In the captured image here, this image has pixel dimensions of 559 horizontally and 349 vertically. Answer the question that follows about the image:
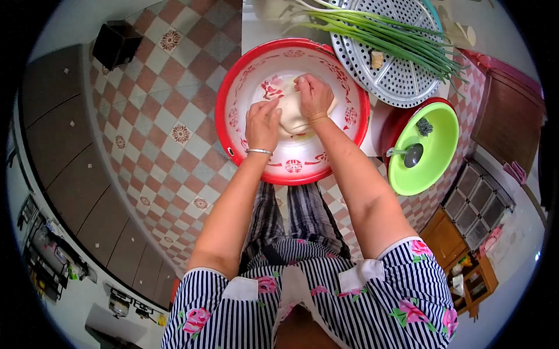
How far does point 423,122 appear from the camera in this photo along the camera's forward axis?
44.2 centimetres

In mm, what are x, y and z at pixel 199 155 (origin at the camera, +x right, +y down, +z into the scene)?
(-517, -59, 1075)

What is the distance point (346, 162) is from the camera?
0.325 m

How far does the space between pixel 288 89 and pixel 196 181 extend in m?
1.020

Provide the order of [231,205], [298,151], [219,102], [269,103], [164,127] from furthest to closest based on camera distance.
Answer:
1. [164,127]
2. [298,151]
3. [269,103]
4. [219,102]
5. [231,205]

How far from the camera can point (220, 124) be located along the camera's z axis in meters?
0.375

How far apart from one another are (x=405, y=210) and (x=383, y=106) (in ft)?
5.785

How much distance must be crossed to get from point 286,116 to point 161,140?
0.991 m

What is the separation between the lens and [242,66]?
0.318 meters

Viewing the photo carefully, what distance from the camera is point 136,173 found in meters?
1.069

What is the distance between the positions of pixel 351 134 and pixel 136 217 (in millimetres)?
2057

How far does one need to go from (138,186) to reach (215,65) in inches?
45.35

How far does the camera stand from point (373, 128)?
1.718ft

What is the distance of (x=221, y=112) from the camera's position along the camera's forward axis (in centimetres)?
36.7

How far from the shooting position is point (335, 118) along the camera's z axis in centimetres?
47.6

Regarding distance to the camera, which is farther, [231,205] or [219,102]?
[219,102]

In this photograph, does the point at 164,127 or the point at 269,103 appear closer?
the point at 269,103

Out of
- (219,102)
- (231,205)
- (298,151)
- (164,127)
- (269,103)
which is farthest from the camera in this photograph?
(164,127)

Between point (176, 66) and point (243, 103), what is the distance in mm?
705

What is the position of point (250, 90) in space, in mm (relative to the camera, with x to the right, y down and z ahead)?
(-76, -192, 426)

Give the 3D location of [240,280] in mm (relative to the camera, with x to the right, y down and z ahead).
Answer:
(-60, 176, 227)

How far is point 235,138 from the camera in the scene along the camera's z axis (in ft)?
1.414
